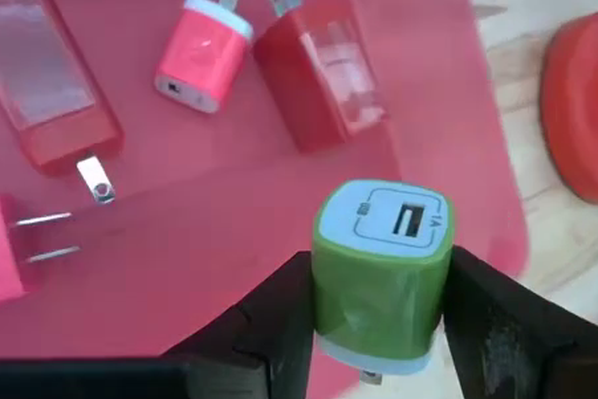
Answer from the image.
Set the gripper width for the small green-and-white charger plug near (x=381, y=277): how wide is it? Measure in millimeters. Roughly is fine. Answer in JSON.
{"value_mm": 27}
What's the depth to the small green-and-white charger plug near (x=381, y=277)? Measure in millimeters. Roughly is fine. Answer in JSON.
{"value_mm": 84}
